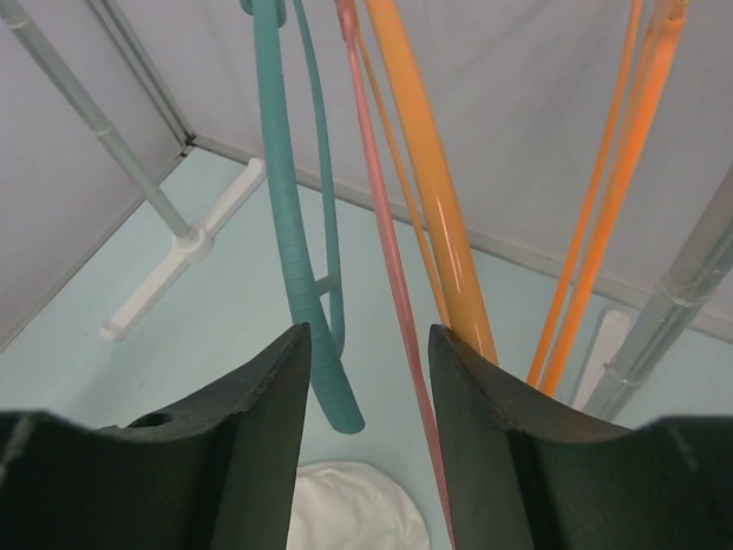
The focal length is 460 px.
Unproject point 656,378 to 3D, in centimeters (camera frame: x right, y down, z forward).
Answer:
(34.3, 12.2, 53.5)

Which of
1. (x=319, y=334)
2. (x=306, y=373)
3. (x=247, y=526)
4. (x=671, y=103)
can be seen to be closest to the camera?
(x=247, y=526)

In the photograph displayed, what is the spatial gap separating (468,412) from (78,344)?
2.464ft

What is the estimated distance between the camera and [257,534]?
3.28 inches

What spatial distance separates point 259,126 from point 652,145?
1.899 ft

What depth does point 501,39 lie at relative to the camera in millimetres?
419

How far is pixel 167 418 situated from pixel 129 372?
658mm

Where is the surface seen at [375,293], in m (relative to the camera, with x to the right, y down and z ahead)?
(0.013, 0.026, 0.652)

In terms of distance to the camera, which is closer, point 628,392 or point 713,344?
point 628,392

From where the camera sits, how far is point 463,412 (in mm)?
92

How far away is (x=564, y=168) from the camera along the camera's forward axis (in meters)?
0.500

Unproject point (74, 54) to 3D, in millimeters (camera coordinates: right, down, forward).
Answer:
(-445, -336, 705)

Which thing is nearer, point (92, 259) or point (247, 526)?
point (247, 526)

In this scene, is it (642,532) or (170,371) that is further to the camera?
(170,371)

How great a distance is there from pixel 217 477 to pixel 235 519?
0.048ft

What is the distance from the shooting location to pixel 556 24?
15.02 inches

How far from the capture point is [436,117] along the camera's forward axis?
0.541 metres

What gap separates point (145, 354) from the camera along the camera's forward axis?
659 millimetres

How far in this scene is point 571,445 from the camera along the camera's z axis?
0.143 ft

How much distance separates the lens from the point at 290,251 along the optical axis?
0.165 metres

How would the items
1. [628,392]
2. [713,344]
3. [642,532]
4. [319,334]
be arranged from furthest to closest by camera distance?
[713,344] → [628,392] → [319,334] → [642,532]

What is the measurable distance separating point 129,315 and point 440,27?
0.564 meters

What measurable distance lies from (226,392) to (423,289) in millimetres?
565
